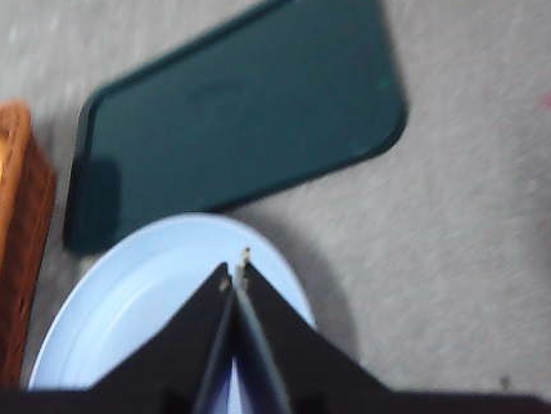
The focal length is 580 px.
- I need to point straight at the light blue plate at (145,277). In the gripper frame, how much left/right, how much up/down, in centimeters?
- Left 5.7 cm, down 12.8 cm.
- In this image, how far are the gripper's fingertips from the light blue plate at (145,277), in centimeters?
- Around 25.6 cm.
